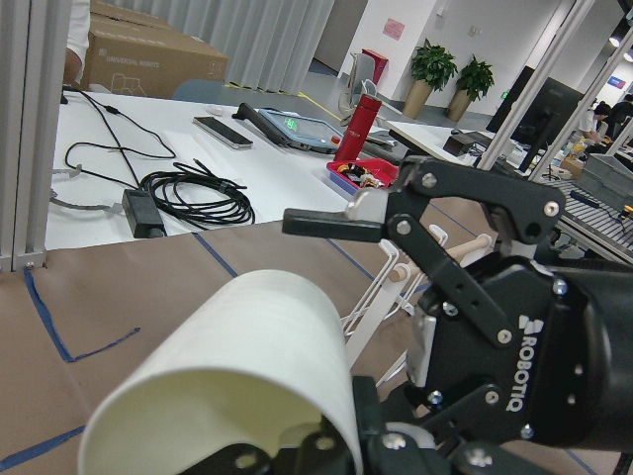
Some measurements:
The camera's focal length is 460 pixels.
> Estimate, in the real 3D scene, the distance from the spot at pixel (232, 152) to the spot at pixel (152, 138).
around 7.8 inches
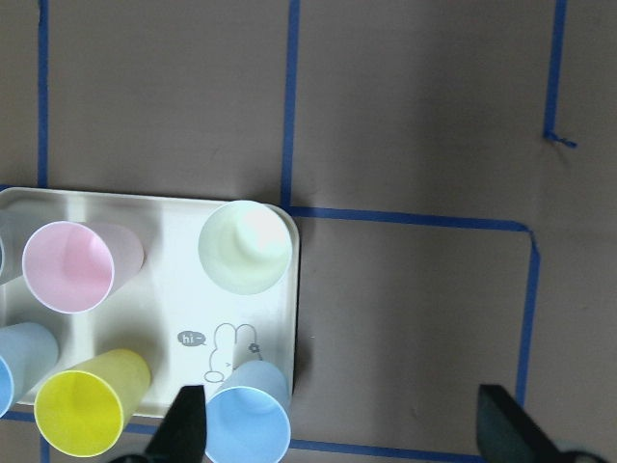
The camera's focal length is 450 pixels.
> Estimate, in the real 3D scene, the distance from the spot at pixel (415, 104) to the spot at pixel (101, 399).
around 16.1 inches
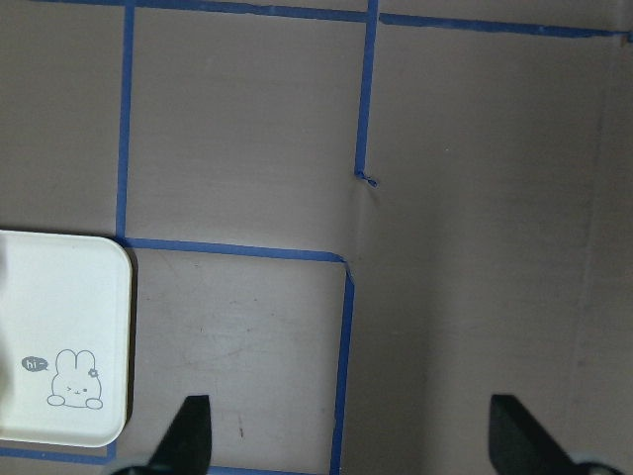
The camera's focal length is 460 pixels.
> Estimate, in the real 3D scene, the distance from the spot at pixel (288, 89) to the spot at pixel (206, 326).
around 10.1 inches
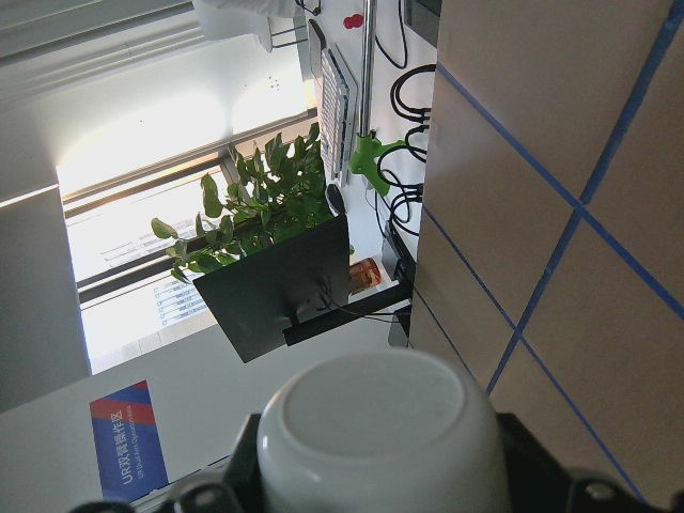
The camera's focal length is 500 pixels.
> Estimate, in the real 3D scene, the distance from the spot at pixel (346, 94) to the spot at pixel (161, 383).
around 80.6 inches
